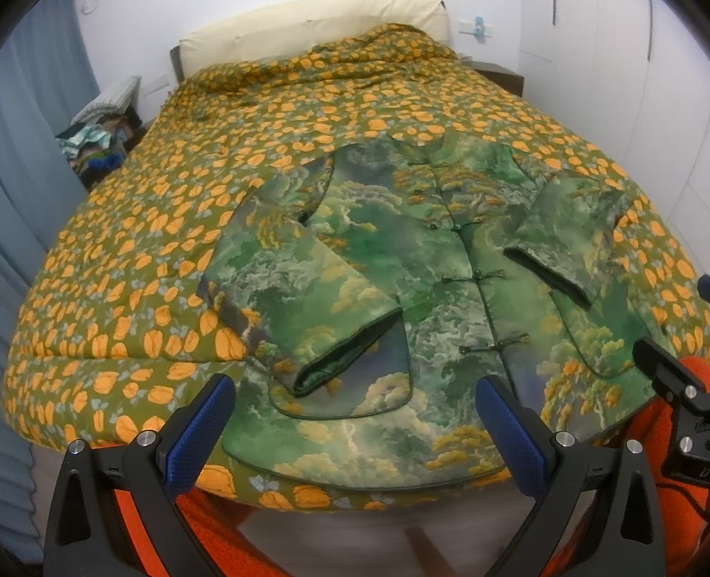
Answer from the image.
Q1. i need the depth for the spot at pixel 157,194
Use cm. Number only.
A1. 60.7

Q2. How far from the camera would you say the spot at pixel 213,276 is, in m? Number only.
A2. 0.328

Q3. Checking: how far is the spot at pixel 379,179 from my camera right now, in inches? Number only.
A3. 18.5

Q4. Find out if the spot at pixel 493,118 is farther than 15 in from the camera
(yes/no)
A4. yes

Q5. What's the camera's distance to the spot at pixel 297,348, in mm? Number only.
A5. 253

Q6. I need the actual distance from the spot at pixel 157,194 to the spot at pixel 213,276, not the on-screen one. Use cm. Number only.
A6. 51.2

